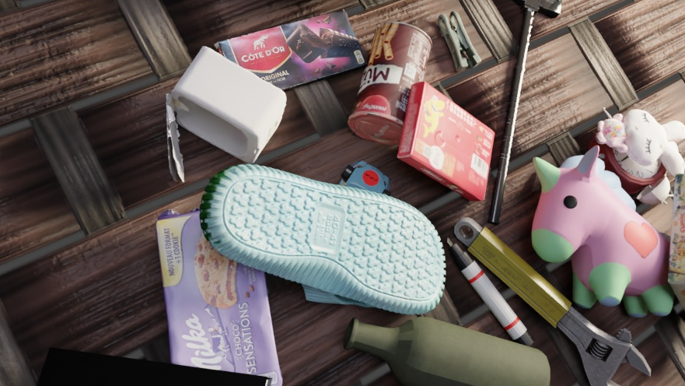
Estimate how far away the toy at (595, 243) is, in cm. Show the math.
Endpoints: (535, 157), (656, 316)
Real size ≈ 22.9 cm
Size in pixels = √((656 − 535)² + (316 − 157)²) = 200 px
Focal length ≈ 710 px
Depth = focal length × real size / size in pixels = 710 × 22.9 / 200 = 81.3 cm
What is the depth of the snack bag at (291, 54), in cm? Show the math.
Endpoints: (222, 54), (349, 21)
Real size ≈ 14.8 cm
Size in pixels = √((349 − 222)² + (54 − 21)²) = 131 px
Depth = focal length × real size / size in pixels = 710 × 14.8 / 131 = 80.2 cm
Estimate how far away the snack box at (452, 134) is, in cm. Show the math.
Endpoints: (415, 83), (484, 199)
Real size ≈ 14.9 cm
Size in pixels = √((484 − 415)² + (199 − 83)²) = 135 px
Depth = focal length × real size / size in pixels = 710 × 14.9 / 135 = 78.4 cm
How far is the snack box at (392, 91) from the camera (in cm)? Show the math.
Endpoints: (409, 24), (372, 141)
Real size ≈ 13.7 cm
Size in pixels = √((409 − 372)² + (141 − 24)²) = 123 px
Depth = focal length × real size / size in pixels = 710 × 13.7 / 123 = 79.1 cm
